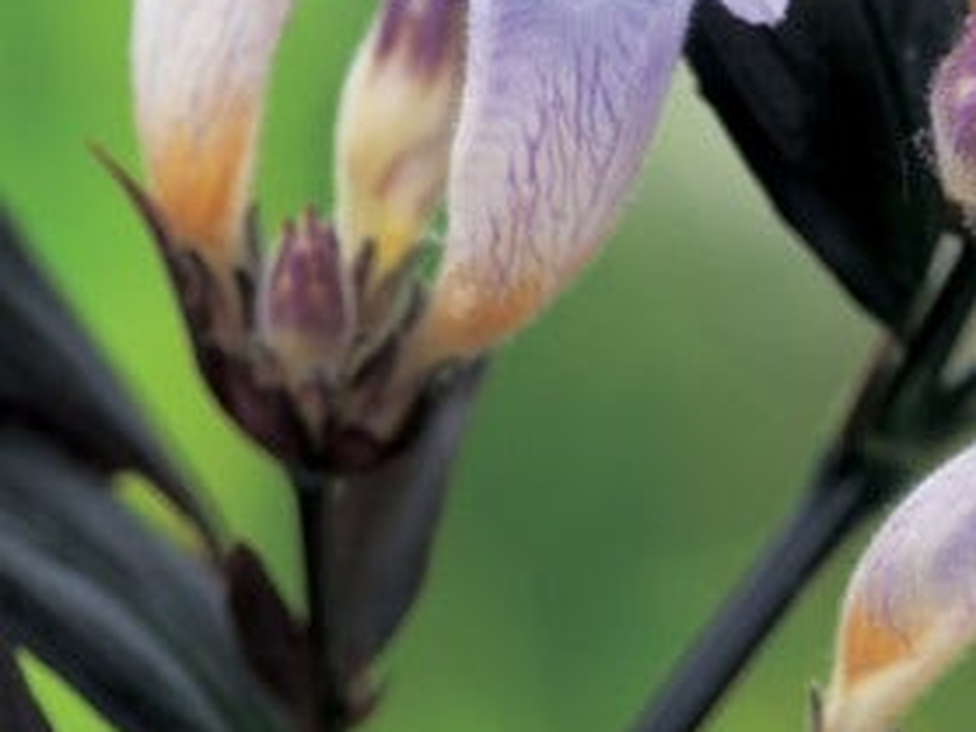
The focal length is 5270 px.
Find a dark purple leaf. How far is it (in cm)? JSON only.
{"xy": [390, 530], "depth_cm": 25.7}
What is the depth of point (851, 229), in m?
0.243
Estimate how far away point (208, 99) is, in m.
0.250
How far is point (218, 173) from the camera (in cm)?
25.2
